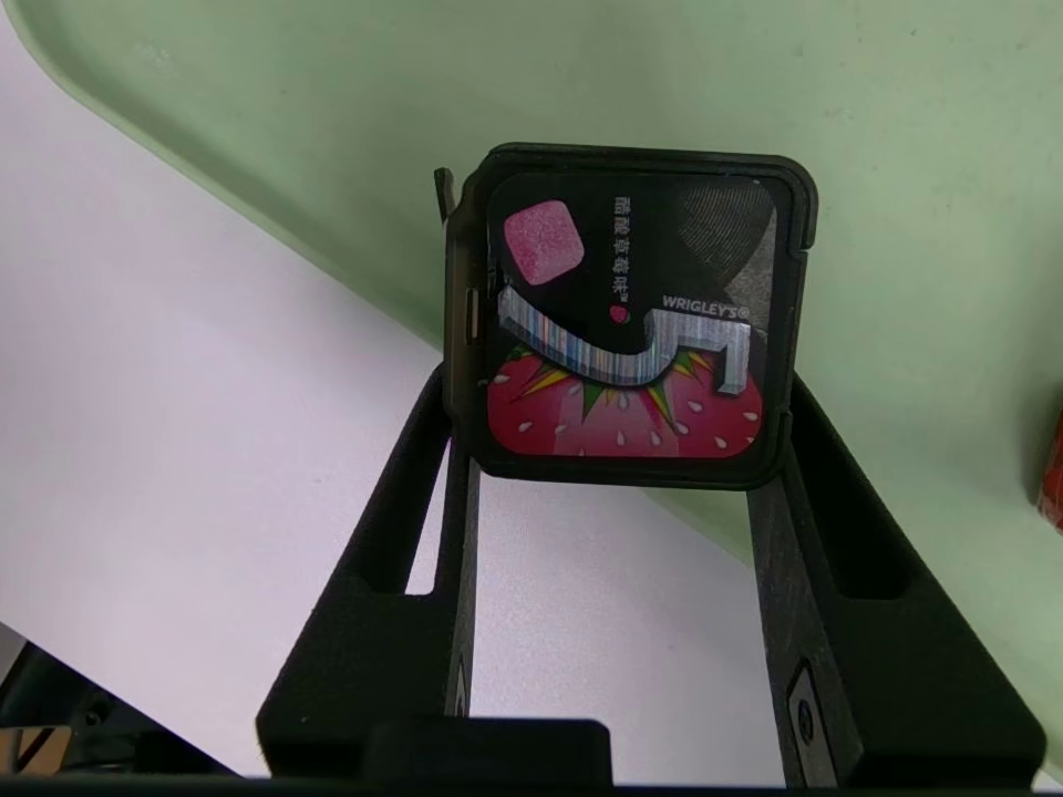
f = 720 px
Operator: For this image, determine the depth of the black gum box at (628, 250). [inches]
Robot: roughly 3.6in
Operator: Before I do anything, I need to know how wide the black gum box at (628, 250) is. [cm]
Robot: roughly 4.5cm
